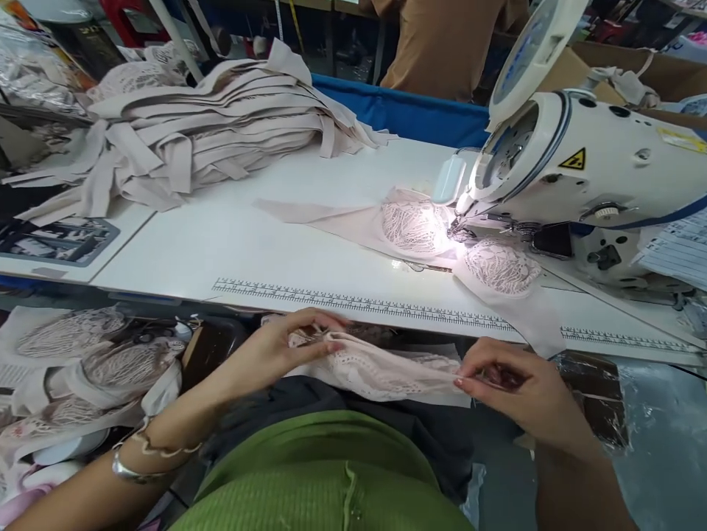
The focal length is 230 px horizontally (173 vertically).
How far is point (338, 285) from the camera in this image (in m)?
0.333

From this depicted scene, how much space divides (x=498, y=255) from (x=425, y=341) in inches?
9.50

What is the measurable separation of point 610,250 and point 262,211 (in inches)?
21.61

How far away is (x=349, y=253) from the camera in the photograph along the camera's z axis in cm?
35.3

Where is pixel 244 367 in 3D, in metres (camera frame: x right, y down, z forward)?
(-0.094, 0.118, 0.215)

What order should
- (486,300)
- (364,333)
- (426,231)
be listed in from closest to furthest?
(486,300) < (426,231) < (364,333)

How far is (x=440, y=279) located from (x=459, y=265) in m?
0.040

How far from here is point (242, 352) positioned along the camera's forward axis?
22.5 centimetres

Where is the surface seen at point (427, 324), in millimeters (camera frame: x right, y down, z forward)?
(103, 108, 310)

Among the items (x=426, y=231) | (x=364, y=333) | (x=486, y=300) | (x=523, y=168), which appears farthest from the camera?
(x=364, y=333)

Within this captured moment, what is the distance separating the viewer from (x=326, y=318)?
10.60 inches

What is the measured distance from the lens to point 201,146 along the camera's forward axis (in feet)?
1.191

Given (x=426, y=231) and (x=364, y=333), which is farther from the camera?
(x=364, y=333)

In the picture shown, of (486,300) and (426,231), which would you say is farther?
(426,231)

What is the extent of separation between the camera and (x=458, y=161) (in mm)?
263

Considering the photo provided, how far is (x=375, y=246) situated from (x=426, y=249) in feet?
0.271

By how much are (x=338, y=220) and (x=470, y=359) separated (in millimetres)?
308

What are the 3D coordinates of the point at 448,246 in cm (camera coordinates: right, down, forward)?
(15.8, -4.3, 36.9)

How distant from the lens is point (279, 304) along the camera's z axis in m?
0.320

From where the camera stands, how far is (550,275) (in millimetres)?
358

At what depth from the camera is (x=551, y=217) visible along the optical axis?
0.255m

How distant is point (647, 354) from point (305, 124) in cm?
74.3
